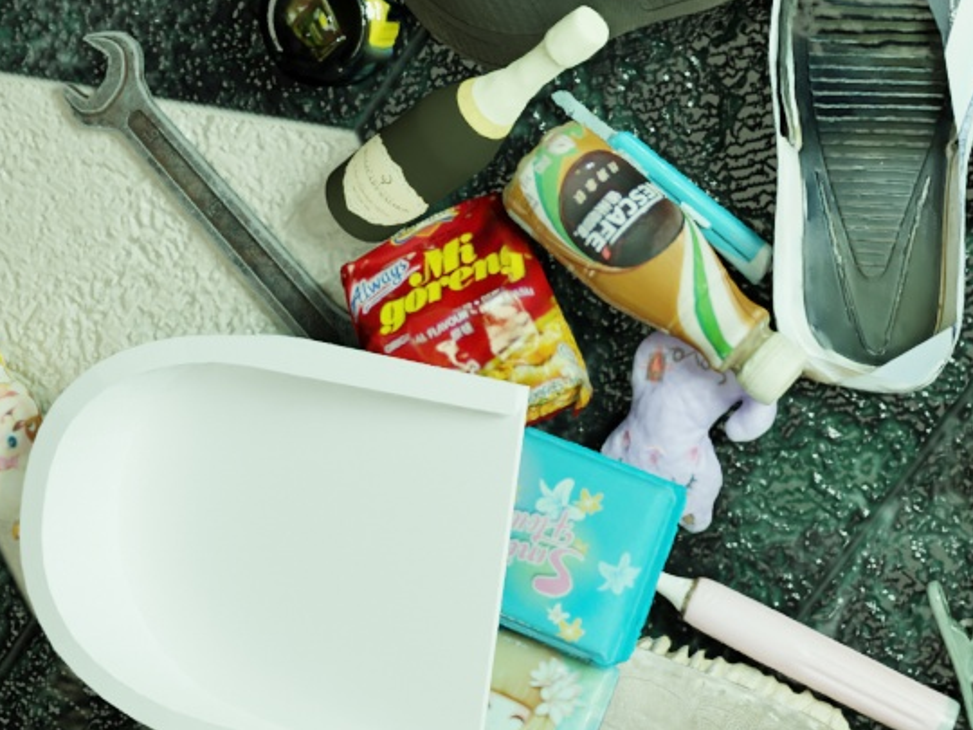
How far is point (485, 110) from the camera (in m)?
0.772
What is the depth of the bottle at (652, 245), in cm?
80.3
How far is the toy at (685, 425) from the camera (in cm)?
82.5
